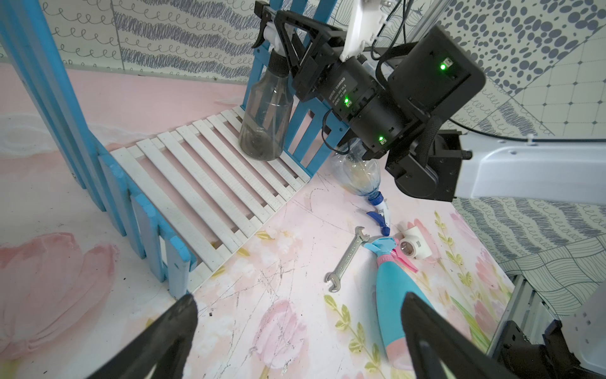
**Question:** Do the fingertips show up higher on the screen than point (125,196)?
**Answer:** No.

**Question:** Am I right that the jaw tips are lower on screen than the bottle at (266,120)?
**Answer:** Yes.

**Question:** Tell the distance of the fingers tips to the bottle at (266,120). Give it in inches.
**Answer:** It measures 11.0 inches.

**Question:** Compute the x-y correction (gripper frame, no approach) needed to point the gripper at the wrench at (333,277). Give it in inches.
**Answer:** You'd move 2.2 inches right and 7.8 inches down.

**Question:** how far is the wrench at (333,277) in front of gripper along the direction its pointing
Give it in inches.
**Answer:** 7.4 inches along the approach axis.

